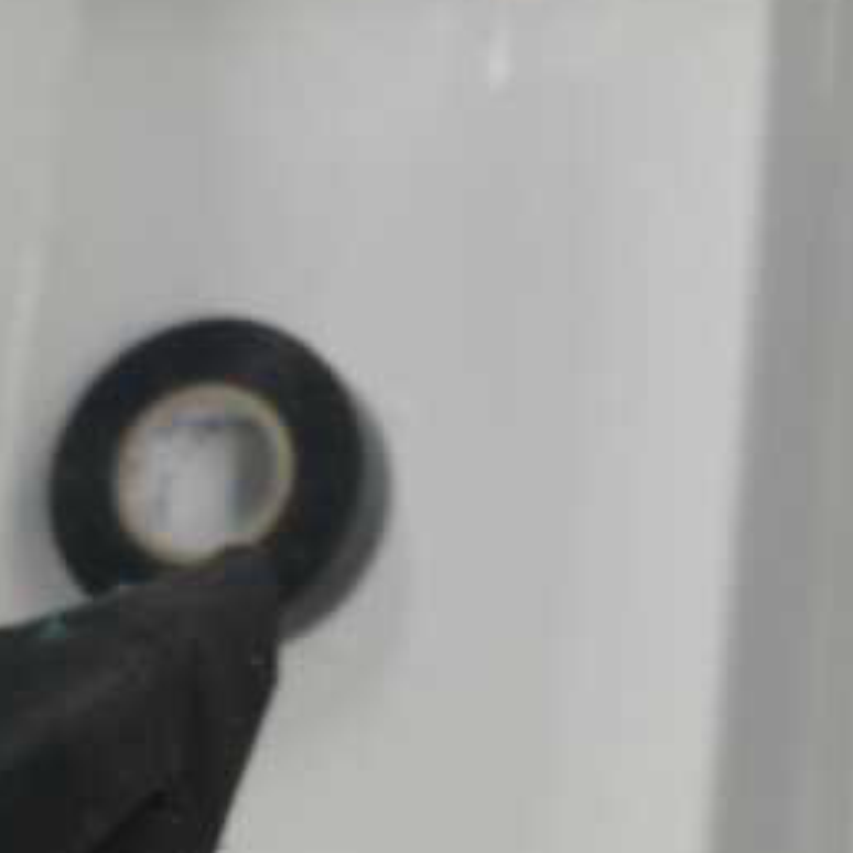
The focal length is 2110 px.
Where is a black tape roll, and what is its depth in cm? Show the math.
Location: (203, 375)
Opposite edges: (60, 448), (360, 474)
Span in the image = √((360 - 60)² + (474 - 448)²) = 301 px
Physical span ≈ 6.3 cm
Depth = focal length × physical span / span in the image = 2110 × 6.3 / 301 = 44.2 cm
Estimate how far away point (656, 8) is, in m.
0.453
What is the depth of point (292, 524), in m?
0.412
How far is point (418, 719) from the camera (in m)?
0.421
